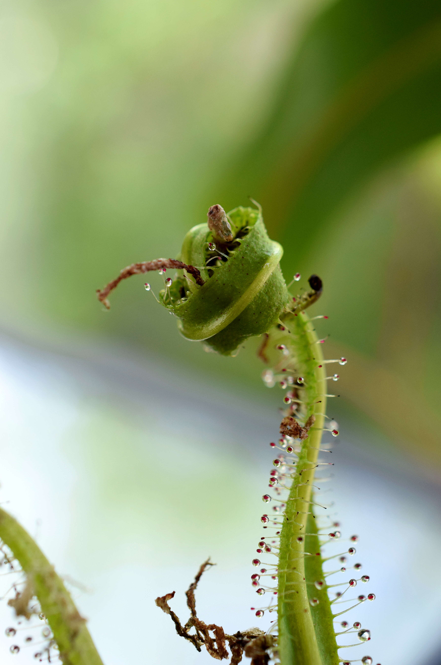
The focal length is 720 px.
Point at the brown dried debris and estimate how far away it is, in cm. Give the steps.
Position in the image: (147, 269)
Edge pixels: (96, 290), (193, 265)
Span in the image = sqrt((193 - 96)**2 + (290 - 265)**2) = 100 px
True span ~ 1.1 cm
Depth = focal length * true span / span in the image = 720 * 1.1 / 100 = 7.9 cm
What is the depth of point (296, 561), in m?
0.083
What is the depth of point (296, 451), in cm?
8.6
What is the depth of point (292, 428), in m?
0.085
